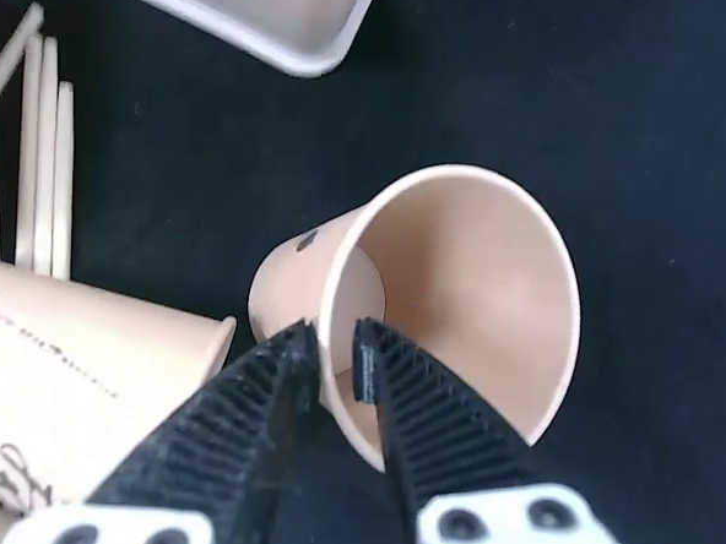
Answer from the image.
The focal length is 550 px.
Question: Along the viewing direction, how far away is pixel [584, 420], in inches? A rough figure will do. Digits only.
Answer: 9

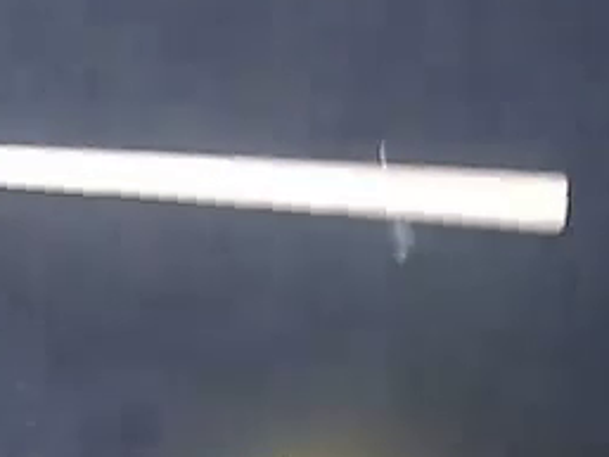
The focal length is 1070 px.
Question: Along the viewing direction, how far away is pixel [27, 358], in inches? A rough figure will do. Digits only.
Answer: 10

